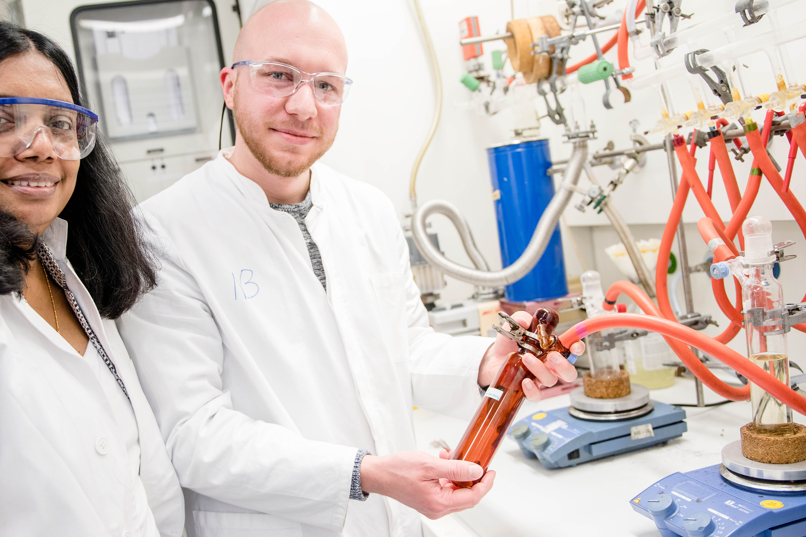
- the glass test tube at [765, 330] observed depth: 83.3 cm.
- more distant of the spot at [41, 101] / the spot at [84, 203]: The spot at [84, 203].
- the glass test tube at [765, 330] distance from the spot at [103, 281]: 69.8 cm.
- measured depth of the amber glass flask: 84.0 cm.
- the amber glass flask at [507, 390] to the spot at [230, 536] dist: 34.8 cm.
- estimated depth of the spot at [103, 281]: 87.4 cm.
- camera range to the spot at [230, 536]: 90.4 cm.
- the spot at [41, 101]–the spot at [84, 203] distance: 18.0 cm.
